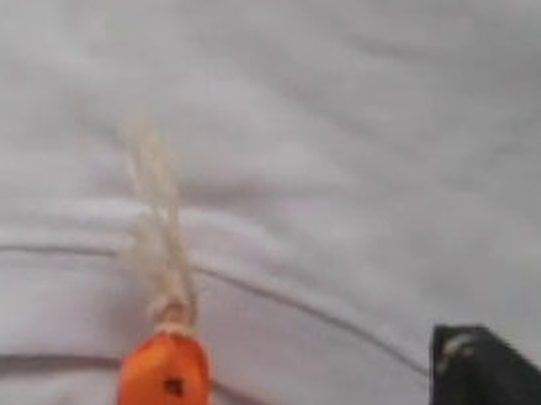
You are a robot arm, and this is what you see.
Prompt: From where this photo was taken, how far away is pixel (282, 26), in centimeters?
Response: 16.1 cm

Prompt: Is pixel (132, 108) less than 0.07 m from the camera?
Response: no

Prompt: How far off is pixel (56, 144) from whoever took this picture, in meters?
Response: 0.164 m

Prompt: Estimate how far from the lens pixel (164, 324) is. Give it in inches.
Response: 6.3 in

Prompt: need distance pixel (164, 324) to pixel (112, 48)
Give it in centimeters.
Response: 4.7 cm

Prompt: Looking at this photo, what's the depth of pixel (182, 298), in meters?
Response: 0.163 m

